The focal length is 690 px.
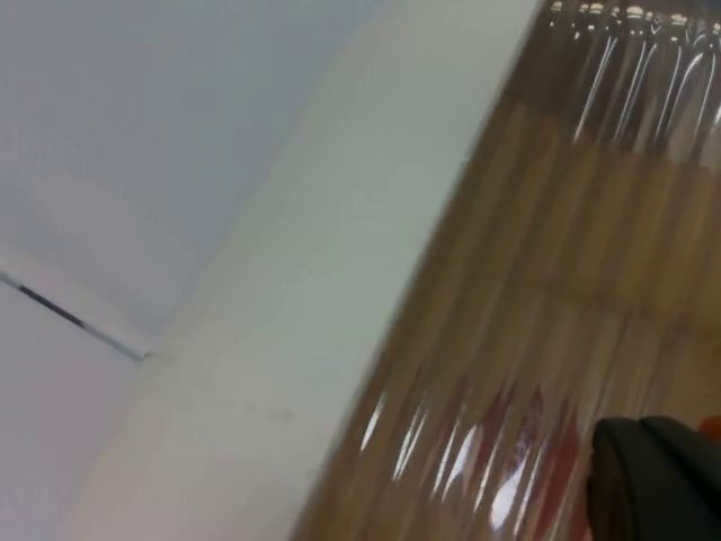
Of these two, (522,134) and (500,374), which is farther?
(522,134)

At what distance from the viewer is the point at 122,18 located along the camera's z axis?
330 mm

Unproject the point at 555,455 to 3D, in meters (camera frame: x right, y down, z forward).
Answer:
(0.093, 0.085, 0.340)

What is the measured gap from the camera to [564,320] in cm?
37.4

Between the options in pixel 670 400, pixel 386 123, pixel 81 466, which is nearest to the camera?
pixel 670 400

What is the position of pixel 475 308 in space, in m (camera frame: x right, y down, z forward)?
(0.064, 0.014, 0.395)

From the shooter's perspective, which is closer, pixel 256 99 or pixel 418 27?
pixel 256 99

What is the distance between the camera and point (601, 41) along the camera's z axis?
1.526ft

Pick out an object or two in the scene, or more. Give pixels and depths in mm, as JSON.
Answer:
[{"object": "translucent brown ribbed lid", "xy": [542, 282], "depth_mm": 391}]

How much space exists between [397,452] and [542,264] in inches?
5.31

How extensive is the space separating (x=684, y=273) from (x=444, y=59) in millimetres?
243

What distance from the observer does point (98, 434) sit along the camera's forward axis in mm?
408

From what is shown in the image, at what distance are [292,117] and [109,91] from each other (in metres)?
0.135

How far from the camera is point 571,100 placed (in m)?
0.449

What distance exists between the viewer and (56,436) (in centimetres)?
38.7

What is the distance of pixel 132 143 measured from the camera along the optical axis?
0.358 m

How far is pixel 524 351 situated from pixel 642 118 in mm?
170

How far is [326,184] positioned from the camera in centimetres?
46.4
